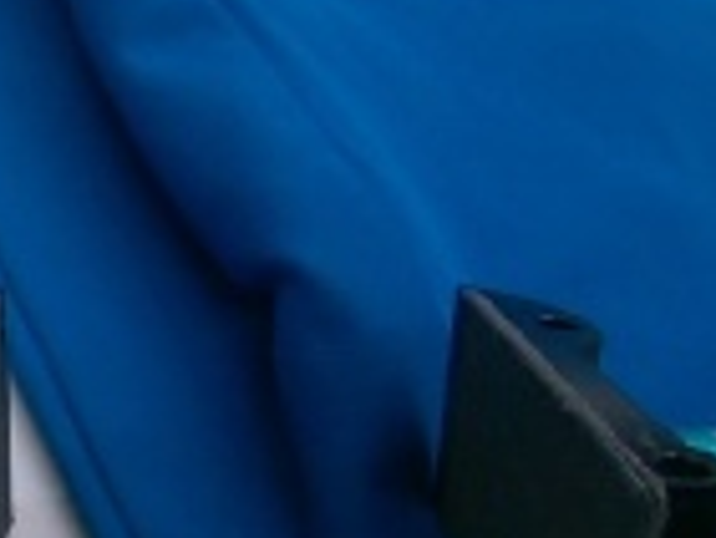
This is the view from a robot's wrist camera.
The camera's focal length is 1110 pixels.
Looking at this photo, what's the depth of the cloth located at <632, 12> (inches)? Reply in plain English.

The cloth located at <632, 12> is at a depth of 7.6 inches.

Can you tell me which is farther away, the spot at <520, 484> or the spot at <276, 53>? Reply in plain English.

Between the spot at <276, 53> and the spot at <520, 484>, the one that lies farther from the camera is the spot at <276, 53>.

Determine whether the spot at <479, 68> is located at a distance greater than 9.5 inches from the camera.

no

Hey, which is nearer the camera, the spot at <43, 210> or the spot at <444, 251>? Reply in plain English.

Comparing the spot at <43, 210> and the spot at <444, 251>, the smaller distance from the camera belongs to the spot at <43, 210>.

How far back from the lens is the spot at <215, 200> (inches)? Reply in plain English.

Seen from the camera, the spot at <215, 200> lies at a depth of 5.0 inches.

Judging from the image, how far is the cloth located at <632, 12> from the spot at <520, 484> (inches)? Reply in plain English.

The direct distance between the cloth located at <632, 12> and the spot at <520, 484> works out to 4.7 inches.

Checking: how far is the spot at <175, 373> from my camera right now (inches)? Reply in plain English.

The depth of the spot at <175, 373> is 4.7 inches.

